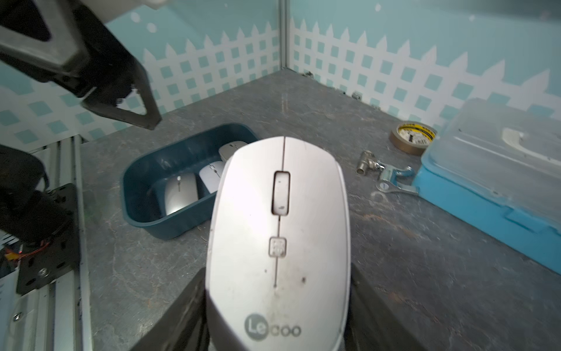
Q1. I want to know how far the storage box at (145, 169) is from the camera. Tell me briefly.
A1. The camera is 382 mm from the storage box at (145, 169).

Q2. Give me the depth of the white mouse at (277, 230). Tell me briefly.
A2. The depth is 81 mm.

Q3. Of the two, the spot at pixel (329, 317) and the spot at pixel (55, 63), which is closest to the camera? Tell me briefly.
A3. Should be the spot at pixel (329, 317).

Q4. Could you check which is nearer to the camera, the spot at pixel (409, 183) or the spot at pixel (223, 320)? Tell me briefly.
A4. The spot at pixel (223, 320), it seems.

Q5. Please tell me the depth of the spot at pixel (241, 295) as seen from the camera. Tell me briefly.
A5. It's about 74 mm away.

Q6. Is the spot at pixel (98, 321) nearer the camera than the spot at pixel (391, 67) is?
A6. Yes

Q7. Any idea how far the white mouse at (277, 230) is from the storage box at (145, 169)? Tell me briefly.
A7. Somewhere around 396 mm.

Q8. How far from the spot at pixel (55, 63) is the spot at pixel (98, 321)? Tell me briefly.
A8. 299 mm or so.

